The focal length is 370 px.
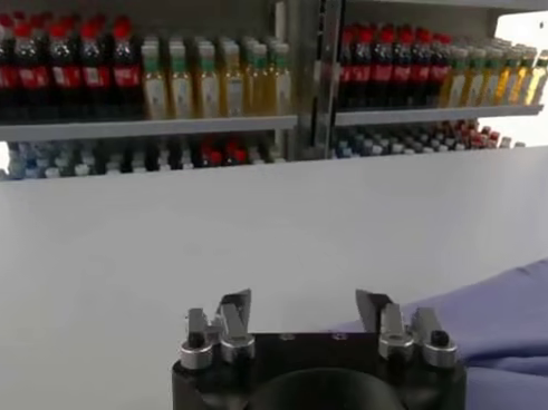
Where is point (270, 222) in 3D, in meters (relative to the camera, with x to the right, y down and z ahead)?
(-0.004, 0.021, 0.453)

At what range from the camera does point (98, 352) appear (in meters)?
0.281

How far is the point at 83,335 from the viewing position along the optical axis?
0.969 ft

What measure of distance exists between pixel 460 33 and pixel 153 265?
1.660m

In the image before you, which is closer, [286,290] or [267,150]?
[286,290]

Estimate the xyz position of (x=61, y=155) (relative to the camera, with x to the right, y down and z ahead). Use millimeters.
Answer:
(-639, -149, 1123)

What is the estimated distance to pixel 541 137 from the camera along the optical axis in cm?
198.2

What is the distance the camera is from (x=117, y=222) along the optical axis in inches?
17.38

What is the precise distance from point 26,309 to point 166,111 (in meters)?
0.797

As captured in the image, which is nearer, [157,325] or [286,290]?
[157,325]

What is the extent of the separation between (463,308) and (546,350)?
0.220ft

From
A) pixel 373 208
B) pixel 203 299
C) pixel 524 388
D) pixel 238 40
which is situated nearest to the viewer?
pixel 524 388

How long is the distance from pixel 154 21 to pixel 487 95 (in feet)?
3.807

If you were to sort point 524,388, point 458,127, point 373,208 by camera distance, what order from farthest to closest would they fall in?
point 458,127
point 373,208
point 524,388

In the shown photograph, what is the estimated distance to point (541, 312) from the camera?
326 mm

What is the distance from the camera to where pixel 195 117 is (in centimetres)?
106.4

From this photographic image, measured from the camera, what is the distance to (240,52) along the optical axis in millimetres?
1090

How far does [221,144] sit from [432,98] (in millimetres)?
736

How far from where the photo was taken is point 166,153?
1209mm

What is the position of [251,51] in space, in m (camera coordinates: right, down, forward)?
(-0.062, -0.428, 1.036)

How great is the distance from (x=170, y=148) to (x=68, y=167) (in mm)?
313

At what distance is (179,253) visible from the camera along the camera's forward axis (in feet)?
1.286
